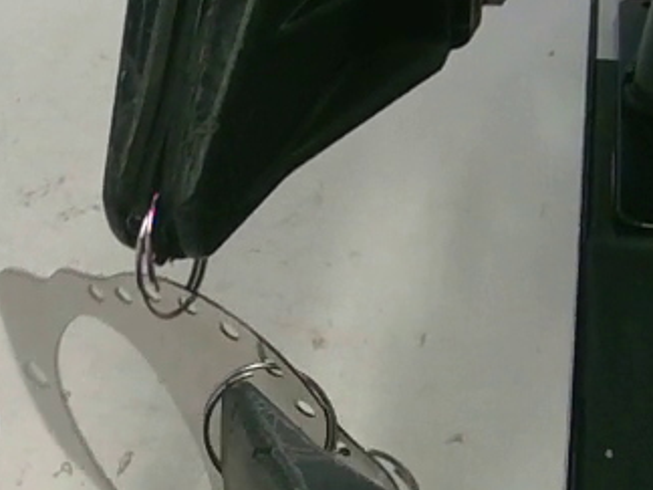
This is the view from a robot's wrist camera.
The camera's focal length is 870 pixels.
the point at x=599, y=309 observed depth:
0.387 meters
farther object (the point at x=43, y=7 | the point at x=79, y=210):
the point at x=43, y=7
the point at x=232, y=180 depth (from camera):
0.137 meters
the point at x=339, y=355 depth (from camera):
0.369 meters
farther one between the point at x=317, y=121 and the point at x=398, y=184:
the point at x=398, y=184
